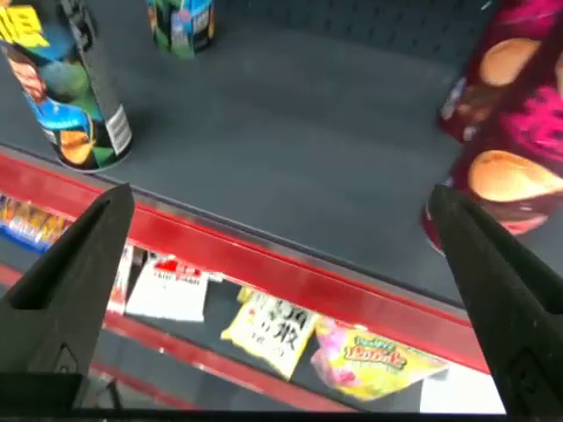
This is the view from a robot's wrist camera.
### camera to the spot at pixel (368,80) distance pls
0.420 meters from the camera.

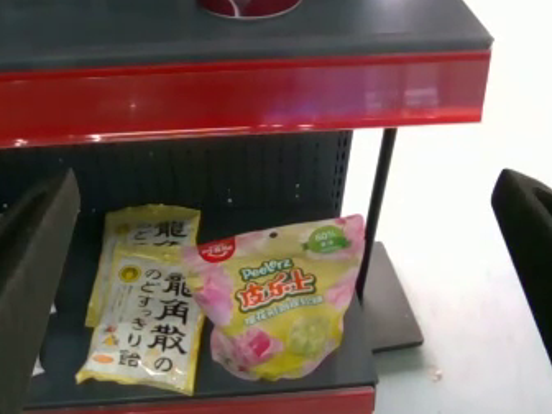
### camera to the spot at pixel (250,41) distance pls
0.302 meters from the camera.

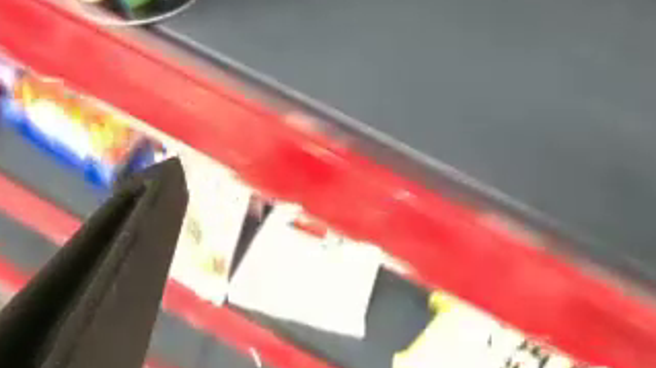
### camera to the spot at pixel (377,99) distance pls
0.274 meters from the camera.

